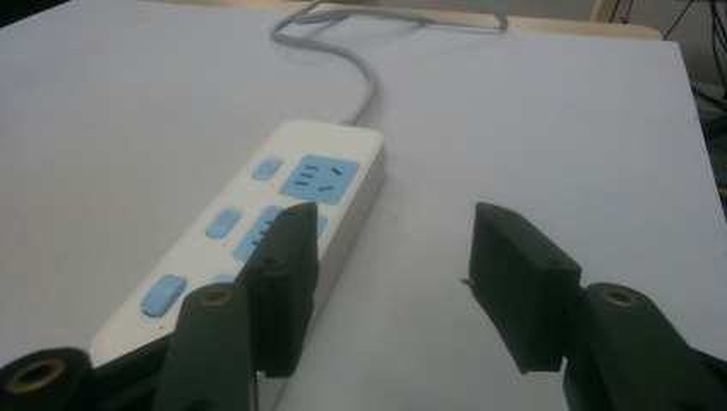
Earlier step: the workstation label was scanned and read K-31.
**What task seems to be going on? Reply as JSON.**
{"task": "manipulating a power strip on a table", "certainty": "likely, but the exact action is unclear"}

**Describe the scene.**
A wrist camera looks over a pale tabletop, with two dark gripper fingers reaching in from the bottom. A light-coloured power strip with blue switches and sockets lies on the left, and its grey cord runs toward the back of the table. Some dark cables are visible beyond the table at the right.

**Is it point (299, 76) or point (566, 163) that's closer to the camera?**
point (566, 163)

**What is the depth separation between point (604, 278) and point (192, 53), the farther of the two in millimetres? Number only.**
212

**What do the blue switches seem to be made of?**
They seem to be made of plastic.

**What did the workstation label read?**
The workstation label read K-31.

**What's the depth to the strip at pixel (252, 202) in millimetres? Number only.**
188

